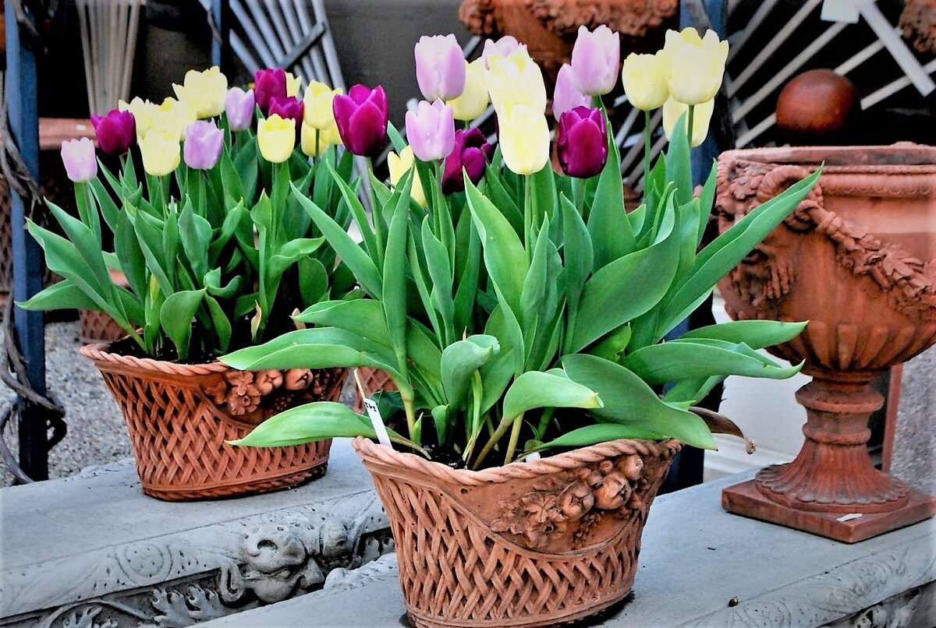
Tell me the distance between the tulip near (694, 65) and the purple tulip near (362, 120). approx. 0.33 m
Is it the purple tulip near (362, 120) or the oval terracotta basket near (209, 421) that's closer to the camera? the purple tulip
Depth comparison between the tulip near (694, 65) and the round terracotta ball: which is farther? the round terracotta ball
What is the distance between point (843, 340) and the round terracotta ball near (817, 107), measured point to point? approx. 0.51 m
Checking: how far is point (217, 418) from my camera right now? approx. 1.95 m
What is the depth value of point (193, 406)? approx. 1.93 m
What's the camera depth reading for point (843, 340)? approx. 1.88 m
